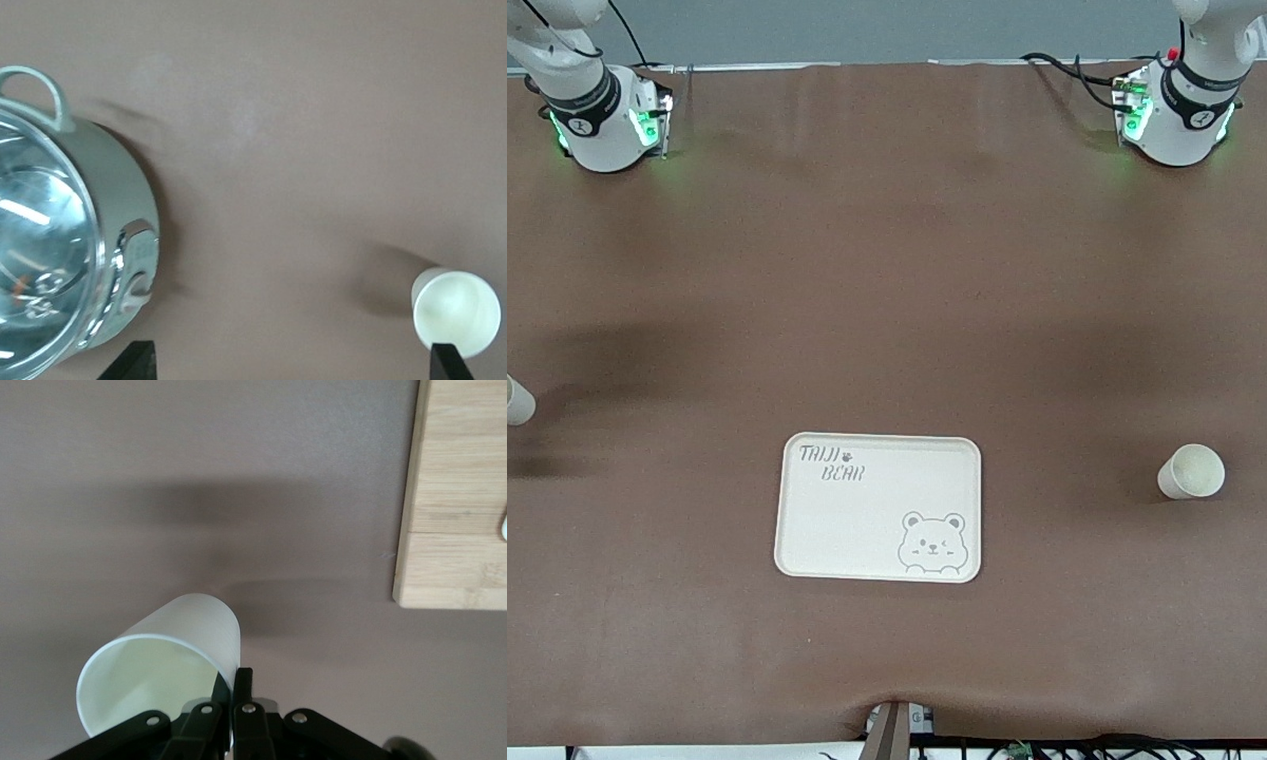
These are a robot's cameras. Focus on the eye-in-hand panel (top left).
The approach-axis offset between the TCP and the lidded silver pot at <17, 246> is 28.9 centimeters.
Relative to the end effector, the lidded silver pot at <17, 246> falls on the left.
